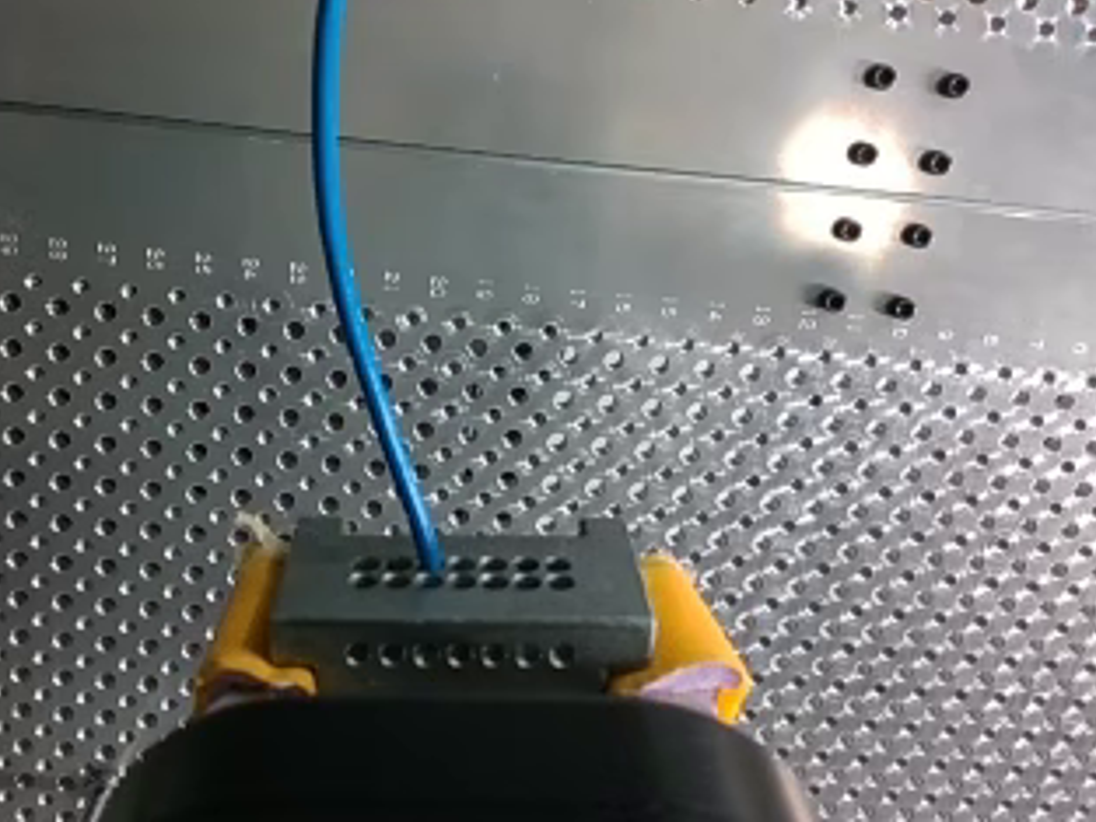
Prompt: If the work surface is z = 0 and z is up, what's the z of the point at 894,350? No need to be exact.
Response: ~0 cm

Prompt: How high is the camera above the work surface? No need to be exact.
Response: ~44 cm

